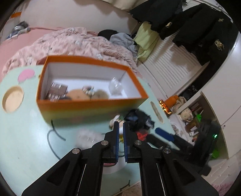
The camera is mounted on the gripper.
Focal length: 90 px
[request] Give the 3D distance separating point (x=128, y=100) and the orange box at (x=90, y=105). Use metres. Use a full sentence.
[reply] A string stretched from point (x=128, y=100) to the orange box at (x=90, y=105) would measure 0.079 metres.
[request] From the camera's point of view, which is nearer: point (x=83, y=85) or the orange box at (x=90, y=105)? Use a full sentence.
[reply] In the depth comparison of point (x=83, y=85) and the orange box at (x=90, y=105), the closer one is the orange box at (x=90, y=105).
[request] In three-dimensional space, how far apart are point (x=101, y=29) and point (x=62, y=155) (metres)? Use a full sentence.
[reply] The 3D distance between point (x=101, y=29) and point (x=62, y=155) comes to 1.423 metres.
